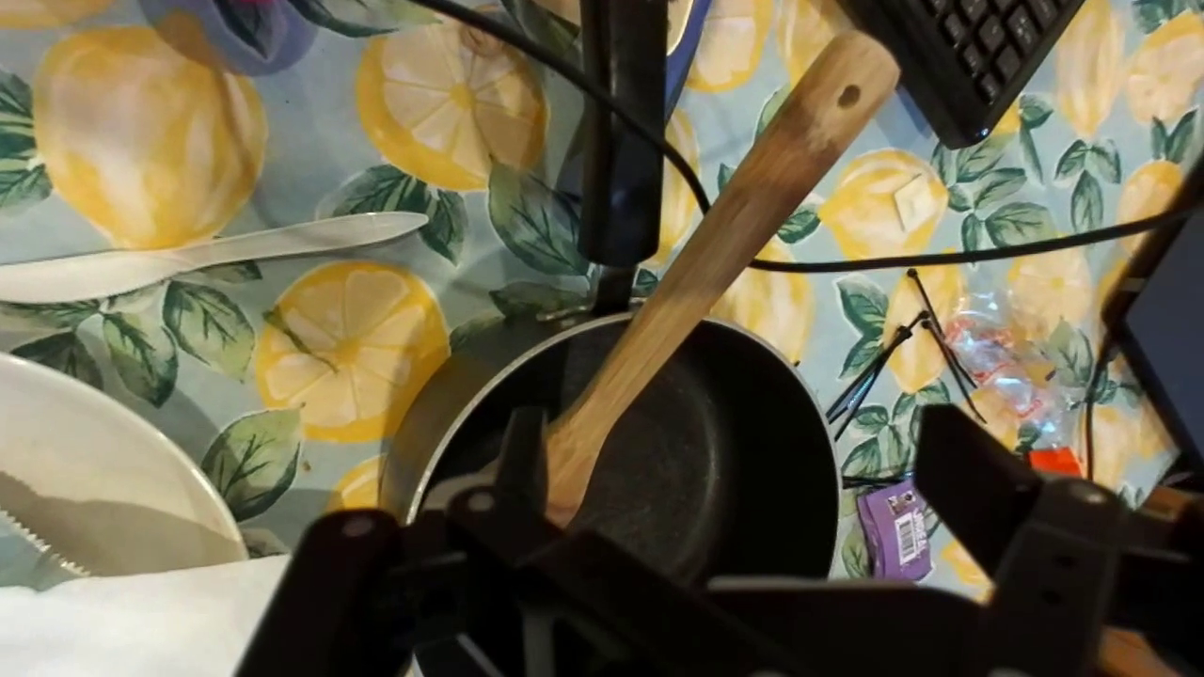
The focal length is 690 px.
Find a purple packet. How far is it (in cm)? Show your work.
Location: (894, 529)
Endpoints: (866, 540), (926, 525)
Span in pixels = sqrt((926 - 866)**2 + (540 - 525)**2) = 62 px
Real span ~ 4.0 cm
Distance = focal length * real span / span in pixels = 690 * 4.0 / 62 = 44.5 cm
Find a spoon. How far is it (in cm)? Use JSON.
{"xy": [715, 254], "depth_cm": 22.5}
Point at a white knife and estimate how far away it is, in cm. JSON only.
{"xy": [208, 259], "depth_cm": 25.8}
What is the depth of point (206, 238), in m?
0.26
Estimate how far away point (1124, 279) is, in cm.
49.0
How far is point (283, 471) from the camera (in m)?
0.28
